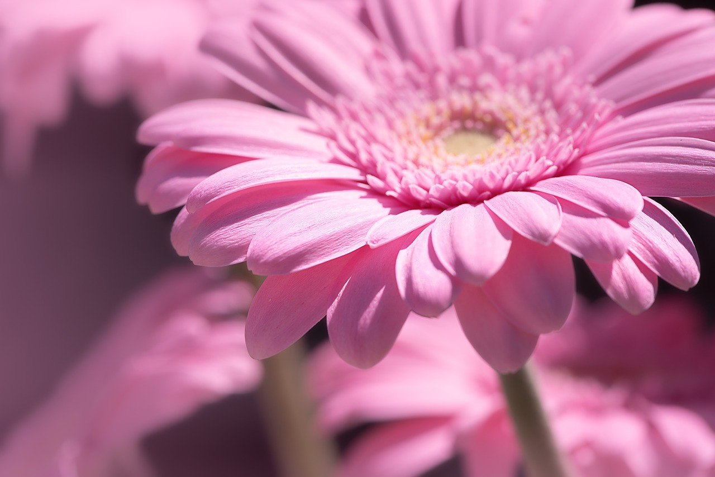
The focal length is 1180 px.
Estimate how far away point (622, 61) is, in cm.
17.9
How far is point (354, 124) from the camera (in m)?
0.18
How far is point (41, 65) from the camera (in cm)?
22.4
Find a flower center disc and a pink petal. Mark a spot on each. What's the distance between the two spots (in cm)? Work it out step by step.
Flower center disc: at (469, 142), depth: about 19.9 cm
Pink petal: at (234, 129), depth: about 16.6 cm
Offset in the image plane: about 3.6 cm
Depth offset = 19.9 - 16.6 = 3.3 cm
Total distance = sqrt(offset in the image plane^2 + depth offset^2) = sqrt(3.6^2 + 3.3^2) = 4.9 cm
